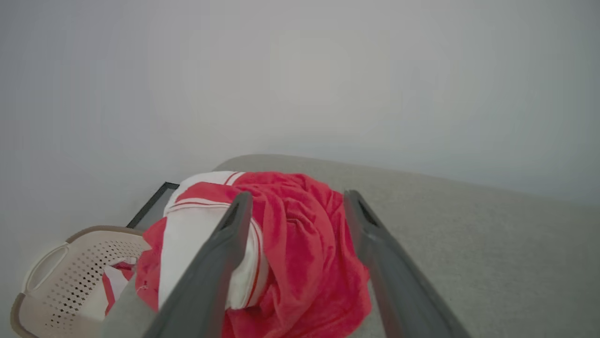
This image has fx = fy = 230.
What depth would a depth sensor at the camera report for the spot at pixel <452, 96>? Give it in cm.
37.1
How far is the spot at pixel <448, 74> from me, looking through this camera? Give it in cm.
35.0
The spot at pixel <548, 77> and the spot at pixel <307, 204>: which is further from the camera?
spot at pixel <548, 77>
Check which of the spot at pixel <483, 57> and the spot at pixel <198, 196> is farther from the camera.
spot at pixel <483, 57>
